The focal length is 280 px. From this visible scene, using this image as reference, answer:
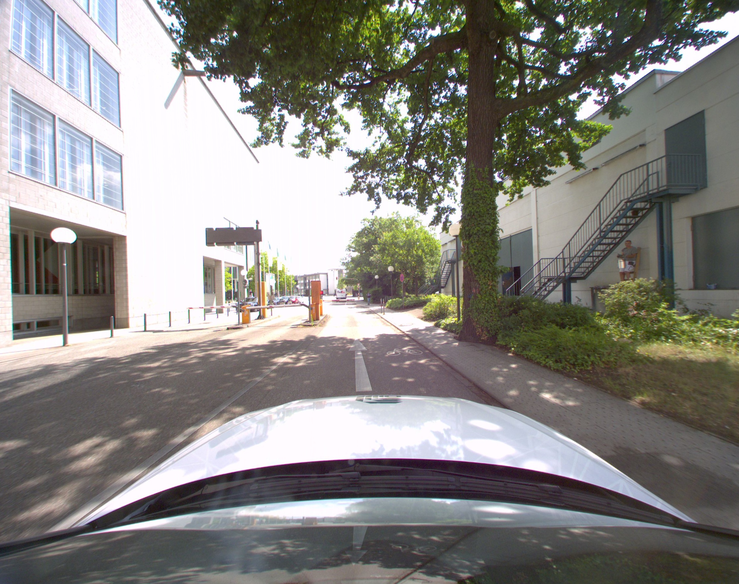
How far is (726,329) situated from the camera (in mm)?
5358

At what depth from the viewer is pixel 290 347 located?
7.64m

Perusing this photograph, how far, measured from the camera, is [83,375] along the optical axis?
5.32 m

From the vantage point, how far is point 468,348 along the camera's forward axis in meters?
6.75

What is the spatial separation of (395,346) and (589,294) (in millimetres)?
10542

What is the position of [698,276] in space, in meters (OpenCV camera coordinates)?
(10.08, -0.43, 8.60)

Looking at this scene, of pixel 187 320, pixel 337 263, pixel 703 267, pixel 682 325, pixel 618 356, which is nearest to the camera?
pixel 618 356

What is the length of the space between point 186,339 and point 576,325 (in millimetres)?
11658

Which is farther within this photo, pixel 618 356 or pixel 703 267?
pixel 703 267

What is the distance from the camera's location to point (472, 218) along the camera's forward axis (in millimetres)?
7255

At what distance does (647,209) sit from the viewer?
31.4 ft

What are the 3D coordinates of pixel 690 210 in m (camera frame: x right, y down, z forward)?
(9.78, -2.44, 8.56)

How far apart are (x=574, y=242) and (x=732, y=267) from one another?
5690 mm

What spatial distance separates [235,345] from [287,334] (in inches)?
94.6

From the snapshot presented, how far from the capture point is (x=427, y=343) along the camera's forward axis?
303 inches

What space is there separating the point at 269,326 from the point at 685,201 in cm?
1609

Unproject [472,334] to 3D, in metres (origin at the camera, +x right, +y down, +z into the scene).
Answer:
(2.63, 1.17, 7.43)

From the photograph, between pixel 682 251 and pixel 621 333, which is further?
pixel 682 251

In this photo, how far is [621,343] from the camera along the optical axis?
5537mm

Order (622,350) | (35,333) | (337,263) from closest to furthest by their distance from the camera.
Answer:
(622,350), (35,333), (337,263)

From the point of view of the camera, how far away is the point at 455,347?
6966 millimetres

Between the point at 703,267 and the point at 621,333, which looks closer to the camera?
the point at 621,333

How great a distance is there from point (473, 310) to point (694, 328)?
431 centimetres
